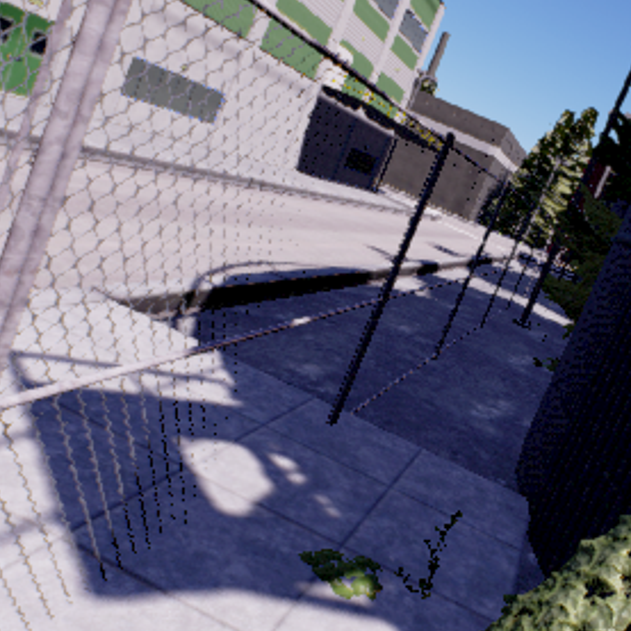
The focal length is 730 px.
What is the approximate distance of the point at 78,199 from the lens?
47.2 ft

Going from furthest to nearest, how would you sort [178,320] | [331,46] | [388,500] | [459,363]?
[331,46], [459,363], [178,320], [388,500]

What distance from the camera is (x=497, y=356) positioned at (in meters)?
14.1

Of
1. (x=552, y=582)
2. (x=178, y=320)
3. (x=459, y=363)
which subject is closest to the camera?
(x=552, y=582)

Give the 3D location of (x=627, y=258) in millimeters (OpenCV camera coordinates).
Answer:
(3154, -573, 6857)

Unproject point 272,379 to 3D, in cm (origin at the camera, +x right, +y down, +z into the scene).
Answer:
(-37, 66, 794)

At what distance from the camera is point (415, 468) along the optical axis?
6.93m

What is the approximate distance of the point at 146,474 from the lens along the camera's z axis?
17.4 ft

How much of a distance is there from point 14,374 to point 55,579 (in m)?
2.42

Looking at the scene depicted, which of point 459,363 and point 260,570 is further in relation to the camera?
point 459,363

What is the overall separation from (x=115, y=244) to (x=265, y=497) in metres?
7.53

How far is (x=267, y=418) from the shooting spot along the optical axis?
6918 millimetres

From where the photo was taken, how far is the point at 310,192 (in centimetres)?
3292

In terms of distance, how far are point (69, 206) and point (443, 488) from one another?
929 cm

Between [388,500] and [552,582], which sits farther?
[388,500]

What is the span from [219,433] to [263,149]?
3484 centimetres

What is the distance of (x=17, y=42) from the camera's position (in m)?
23.9

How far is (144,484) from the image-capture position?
17.0 feet

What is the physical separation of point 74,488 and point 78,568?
78cm

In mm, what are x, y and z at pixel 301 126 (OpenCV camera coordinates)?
(-405, -10667, 41948)

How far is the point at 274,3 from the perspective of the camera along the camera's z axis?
3397cm

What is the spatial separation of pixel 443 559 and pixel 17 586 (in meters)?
2.83

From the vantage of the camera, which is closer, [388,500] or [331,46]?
[388,500]
